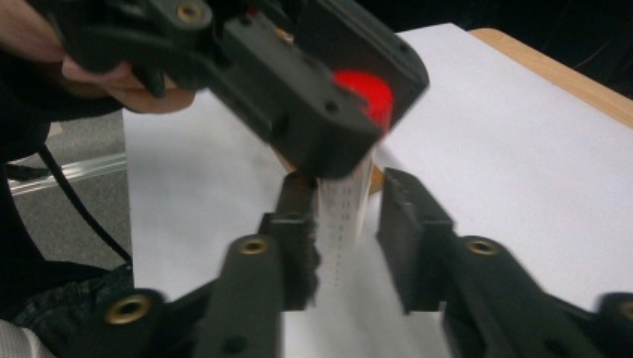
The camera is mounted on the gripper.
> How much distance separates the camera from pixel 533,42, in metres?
around 1.299 metres
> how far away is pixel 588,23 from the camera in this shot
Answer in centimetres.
around 116.7 centimetres
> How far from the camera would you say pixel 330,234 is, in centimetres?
around 9.9 centimetres
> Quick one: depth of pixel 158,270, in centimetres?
around 23.2 centimetres
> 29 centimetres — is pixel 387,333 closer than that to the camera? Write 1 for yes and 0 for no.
1
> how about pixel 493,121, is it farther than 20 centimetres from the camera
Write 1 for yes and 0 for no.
1
